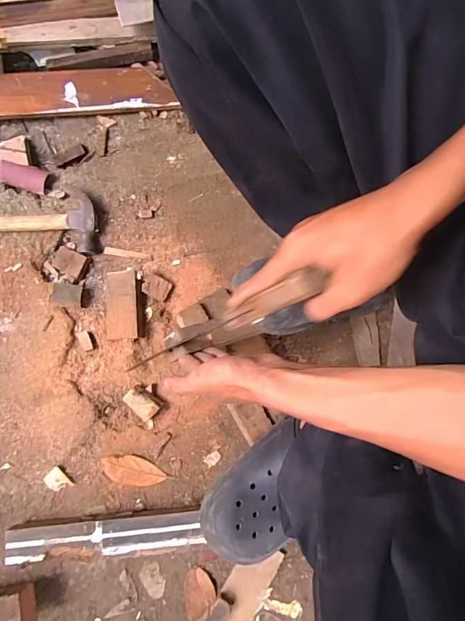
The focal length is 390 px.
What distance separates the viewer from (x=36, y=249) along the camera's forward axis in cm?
67.9

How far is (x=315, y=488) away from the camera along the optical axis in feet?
1.490

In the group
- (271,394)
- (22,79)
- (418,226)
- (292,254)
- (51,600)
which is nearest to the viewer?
(418,226)

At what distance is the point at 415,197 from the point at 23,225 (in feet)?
2.096

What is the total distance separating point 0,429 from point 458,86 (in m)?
0.730

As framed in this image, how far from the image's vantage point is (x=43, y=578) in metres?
0.586

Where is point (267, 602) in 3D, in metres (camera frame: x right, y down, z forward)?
(0.052, 0.446, 0.604)

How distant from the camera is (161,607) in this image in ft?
1.957

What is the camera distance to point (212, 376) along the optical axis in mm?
375

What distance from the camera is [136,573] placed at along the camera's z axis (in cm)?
60.0

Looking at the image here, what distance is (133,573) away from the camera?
0.600 meters

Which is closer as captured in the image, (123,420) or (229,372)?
(229,372)

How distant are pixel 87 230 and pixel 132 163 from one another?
16.1 centimetres

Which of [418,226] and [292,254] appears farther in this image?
[292,254]

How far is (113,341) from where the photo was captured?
667mm

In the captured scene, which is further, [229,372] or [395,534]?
[229,372]

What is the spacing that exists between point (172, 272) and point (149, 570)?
483 mm

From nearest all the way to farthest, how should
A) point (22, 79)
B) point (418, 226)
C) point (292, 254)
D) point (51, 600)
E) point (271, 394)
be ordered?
point (418, 226), point (292, 254), point (271, 394), point (51, 600), point (22, 79)

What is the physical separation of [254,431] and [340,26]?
48.3cm

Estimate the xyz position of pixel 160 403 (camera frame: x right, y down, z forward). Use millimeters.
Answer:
(-120, 155, 640)

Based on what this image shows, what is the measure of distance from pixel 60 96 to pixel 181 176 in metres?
0.272

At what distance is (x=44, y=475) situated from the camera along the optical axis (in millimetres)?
610

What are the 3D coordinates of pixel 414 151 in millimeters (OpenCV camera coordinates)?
(139, -121, 297)
